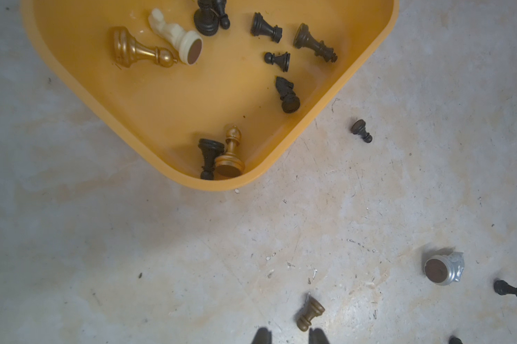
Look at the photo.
1. From the middle of the image, which direction, right or left, should a sideways sweep go so that it reaches the border having never met the storage box @ <177, 102>?
right
2. Which vertical edge of the picture, right or left, is nearest to the storage box @ <177, 102>?
left
3. If you had to nudge the gold pawn @ <138, 51> out of the gripper's reach, which direction, right or left, in the camera frame would you nudge it?
left
